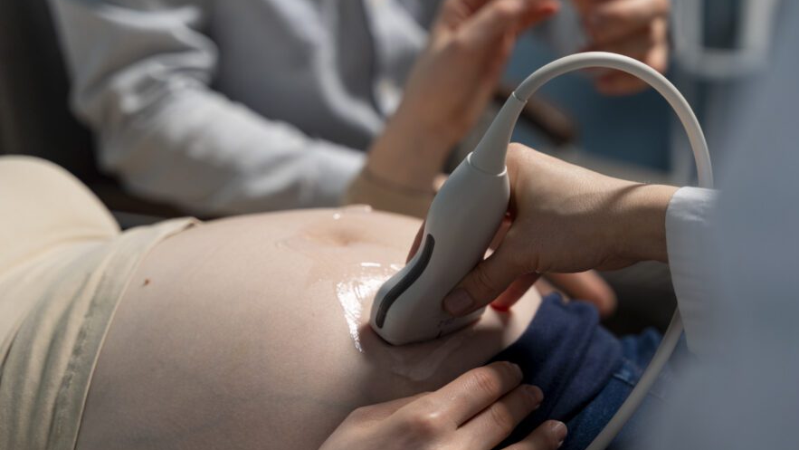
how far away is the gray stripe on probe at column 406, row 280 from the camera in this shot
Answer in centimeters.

69.1

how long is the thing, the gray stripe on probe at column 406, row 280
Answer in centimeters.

5.3

